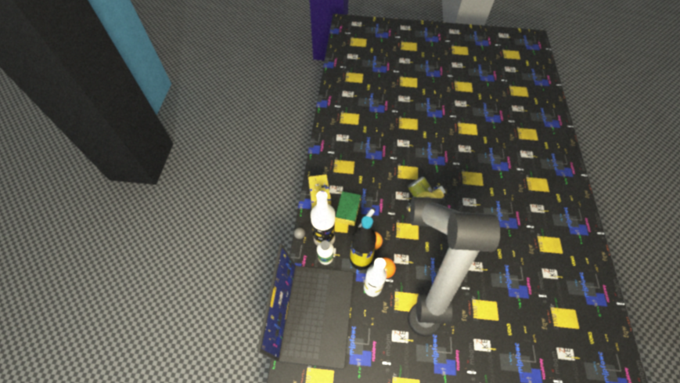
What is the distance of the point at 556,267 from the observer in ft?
4.218

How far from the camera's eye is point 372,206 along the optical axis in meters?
1.400

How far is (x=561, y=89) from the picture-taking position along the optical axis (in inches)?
68.09

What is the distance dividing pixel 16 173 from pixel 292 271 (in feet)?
6.823

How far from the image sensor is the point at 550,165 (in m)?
1.507

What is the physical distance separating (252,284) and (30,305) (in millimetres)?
1081

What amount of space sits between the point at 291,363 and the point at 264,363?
0.707 meters

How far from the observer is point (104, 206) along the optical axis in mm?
2135

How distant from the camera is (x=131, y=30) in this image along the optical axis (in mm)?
2143

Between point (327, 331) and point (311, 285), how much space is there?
0.511 feet

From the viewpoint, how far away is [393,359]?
3.706ft

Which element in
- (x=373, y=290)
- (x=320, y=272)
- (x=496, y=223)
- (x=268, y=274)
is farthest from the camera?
(x=268, y=274)

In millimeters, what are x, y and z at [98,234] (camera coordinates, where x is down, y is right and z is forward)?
(236, -1320, 2046)

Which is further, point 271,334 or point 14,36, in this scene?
point 14,36

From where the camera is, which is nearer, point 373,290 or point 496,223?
point 496,223

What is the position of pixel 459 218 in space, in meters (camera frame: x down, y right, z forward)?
(0.054, 0.242, 0.752)

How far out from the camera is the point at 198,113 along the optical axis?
2503 mm
